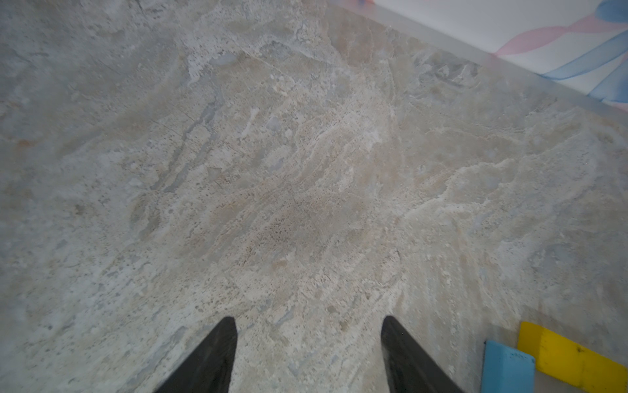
If I'm looking through this camera, how far away is the surface at <273, 136>? -> 0.168 m
How much distance lies between the surface at <558, 149> and the surface at <273, 136>, point to point? -> 0.287 m
Quick sanity check: the surface at <368, 225> more than 0.12 m out from the camera? -> Yes
What's farther from the viewpoint: the surface at <286, 284> or the surface at <507, 108>? -> The surface at <507, 108>
Distance of the surface at <151, 17> from the lens? -> 0.165 m
Guess how far the surface at <558, 149> is from the lens. -> 0.224 m
Give me the depth of the surface at <409, 42>. -> 0.210 m
